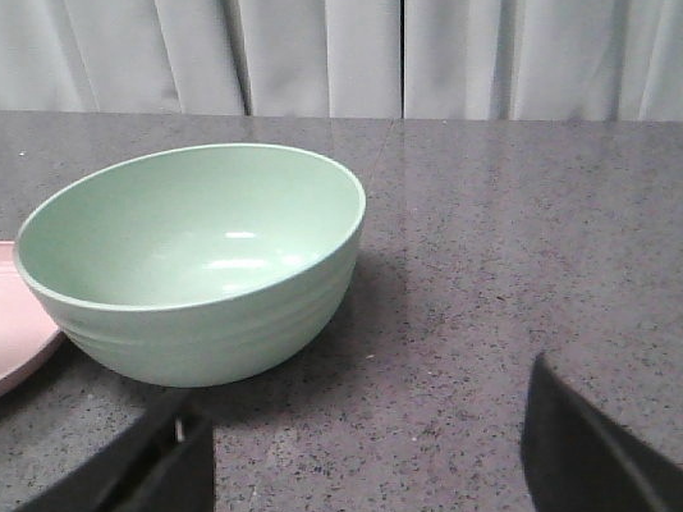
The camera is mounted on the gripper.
<question>Should the jaws be shifted right to match up with the green bowl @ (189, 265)?
A) No B) Yes</question>
<answer>A</answer>
<question>The pink plate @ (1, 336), relative to the gripper: left side or right side?
A) right B) left</question>
<answer>B</answer>
<question>the depth at the pink plate?
A) 24.5 cm B) 13.9 cm C) 43.2 cm</question>
<answer>C</answer>
<question>I need the approach-axis distance from the fingertips to the green bowl.
A) 33.0 cm B) 8.2 cm C) 16.4 cm</question>
<answer>A</answer>
